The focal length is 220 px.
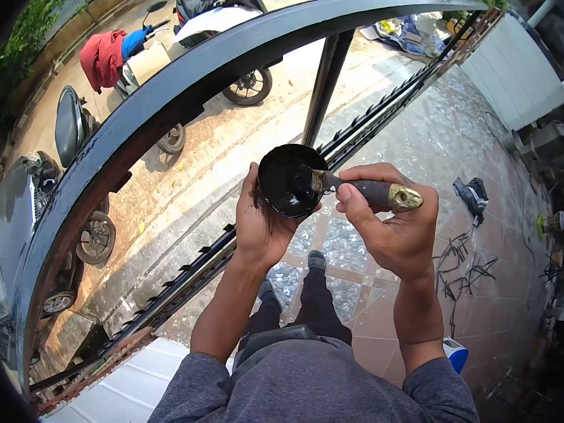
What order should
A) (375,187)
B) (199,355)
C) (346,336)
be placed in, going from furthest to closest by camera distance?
(346,336), (199,355), (375,187)

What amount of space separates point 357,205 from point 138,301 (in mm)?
1930

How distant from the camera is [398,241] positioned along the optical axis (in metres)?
0.158

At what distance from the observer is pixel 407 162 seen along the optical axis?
1463mm

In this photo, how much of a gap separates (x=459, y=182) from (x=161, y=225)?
242.8cm

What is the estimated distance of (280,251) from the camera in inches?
11.06

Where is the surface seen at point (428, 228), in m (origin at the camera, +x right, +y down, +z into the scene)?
(0.117, 0.015, 0.145)

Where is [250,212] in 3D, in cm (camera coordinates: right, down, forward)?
(-3.6, 0.2, 24.9)

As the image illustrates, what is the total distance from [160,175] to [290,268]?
1.308 m

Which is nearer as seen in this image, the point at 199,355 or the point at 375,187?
the point at 375,187

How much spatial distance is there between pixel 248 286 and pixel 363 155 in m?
1.536

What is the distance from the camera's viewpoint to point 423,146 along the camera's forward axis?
146.1cm

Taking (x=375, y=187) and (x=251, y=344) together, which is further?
(x=251, y=344)

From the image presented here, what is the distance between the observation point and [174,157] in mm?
1674

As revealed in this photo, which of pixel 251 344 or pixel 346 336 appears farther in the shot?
pixel 346 336

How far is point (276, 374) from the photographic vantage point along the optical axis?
264mm

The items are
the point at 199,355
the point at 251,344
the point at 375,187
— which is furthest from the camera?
the point at 251,344

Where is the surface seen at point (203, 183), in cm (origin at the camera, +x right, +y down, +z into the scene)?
(-61.6, -21.6, 160.4)

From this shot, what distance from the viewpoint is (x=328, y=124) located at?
1.625 metres

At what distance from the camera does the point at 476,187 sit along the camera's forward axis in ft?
3.970

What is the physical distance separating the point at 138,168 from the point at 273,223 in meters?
1.840

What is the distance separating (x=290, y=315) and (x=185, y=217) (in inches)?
40.89

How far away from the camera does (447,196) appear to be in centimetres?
129.9
